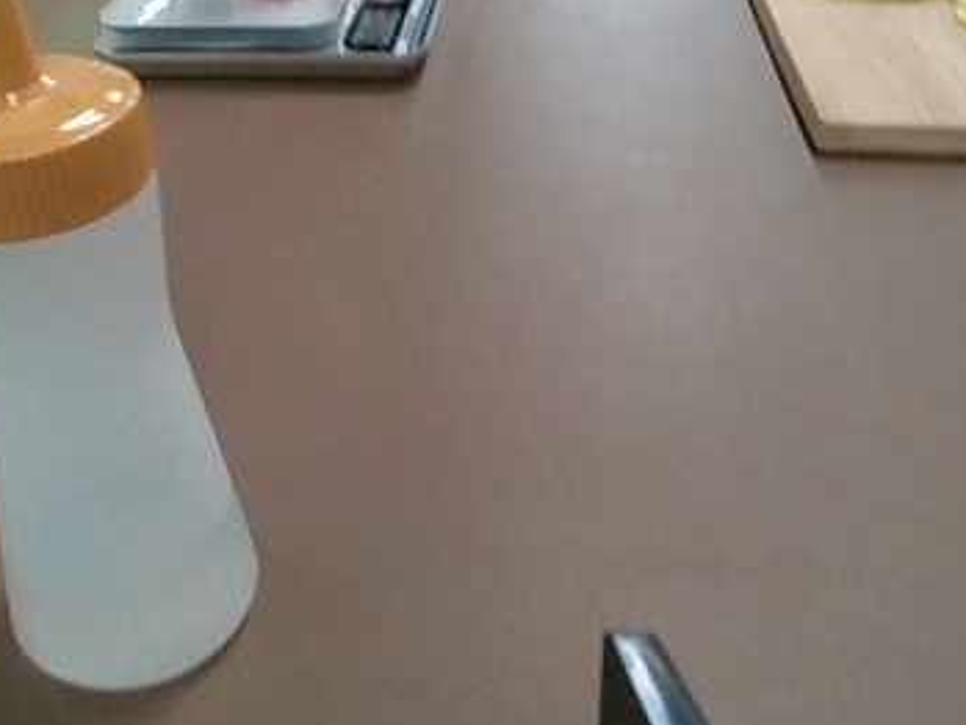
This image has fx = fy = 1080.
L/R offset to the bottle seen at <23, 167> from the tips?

5.0 cm left or so.

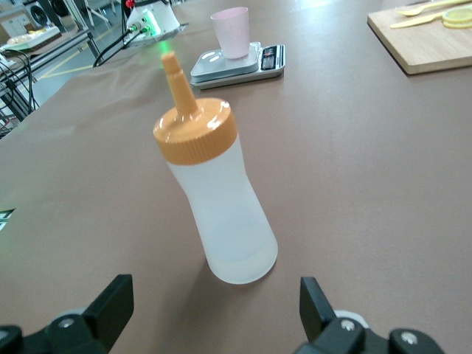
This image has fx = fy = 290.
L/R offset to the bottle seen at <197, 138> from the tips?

1.2 cm left or so.

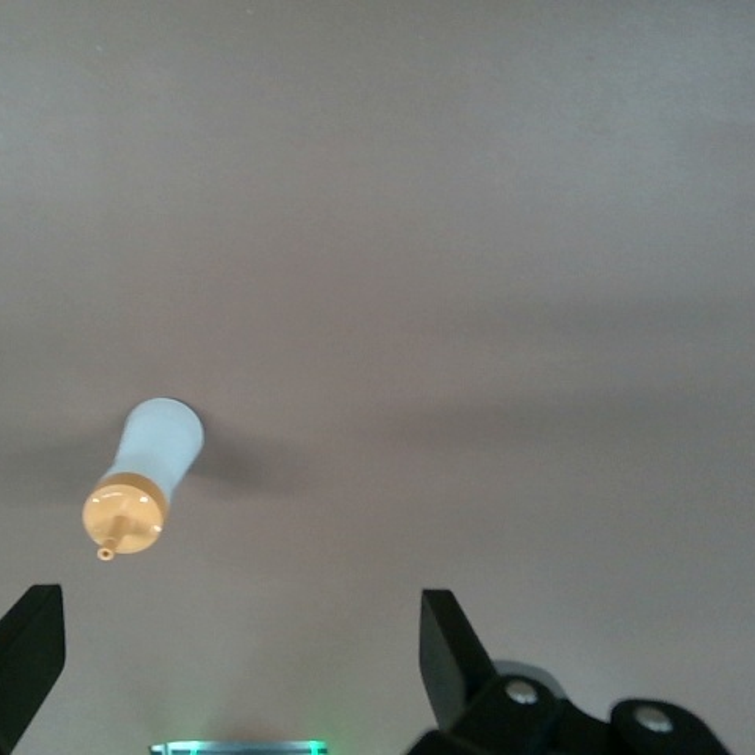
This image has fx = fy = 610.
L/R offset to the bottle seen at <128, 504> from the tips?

9.3 cm left or so.

